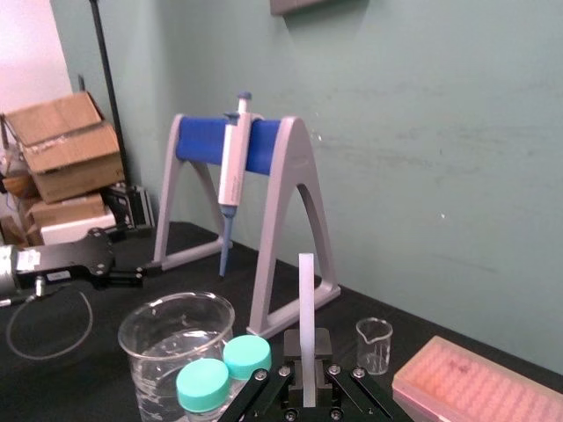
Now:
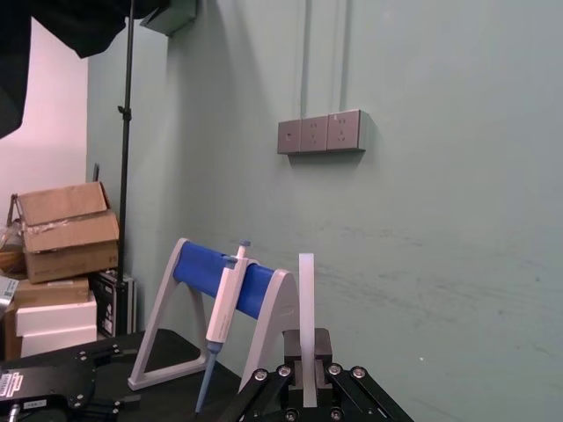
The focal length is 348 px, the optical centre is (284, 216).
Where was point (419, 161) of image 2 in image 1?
out of view
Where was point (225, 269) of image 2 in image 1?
[228, 126]
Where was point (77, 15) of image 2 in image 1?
out of view
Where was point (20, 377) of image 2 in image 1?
[38, 254]
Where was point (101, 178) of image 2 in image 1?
[88, 88]
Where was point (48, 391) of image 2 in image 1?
[68, 263]
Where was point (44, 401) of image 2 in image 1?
[66, 272]
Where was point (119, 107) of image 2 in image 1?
out of view
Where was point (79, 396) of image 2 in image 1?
[100, 266]
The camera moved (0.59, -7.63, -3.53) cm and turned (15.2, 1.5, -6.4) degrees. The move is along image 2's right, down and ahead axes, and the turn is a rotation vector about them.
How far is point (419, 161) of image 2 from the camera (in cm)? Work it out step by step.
Same point in image 1: out of view, so can't triangulate
Depth by eye ≈ 69.3 cm
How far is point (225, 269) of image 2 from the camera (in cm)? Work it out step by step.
Same point in image 1: (228, 126)
Lens distortion: small
Without the rotation = (228, 126) rotated by (-15.2, -1.5, 6.4) degrees = (226, 214)
Shift in y = 214 - 269 = -55 px
Pixels from centre = 214 - 216 = -2 px
Depth = (focal length × move down - pixels from centre × move ahead) / shift = (348 × (-7.63) - (-2) × (-3.53)) / (-55) = (-2655.24 - 7.06) / (-55) = -2662.3 / (-55) = 48.4 cm
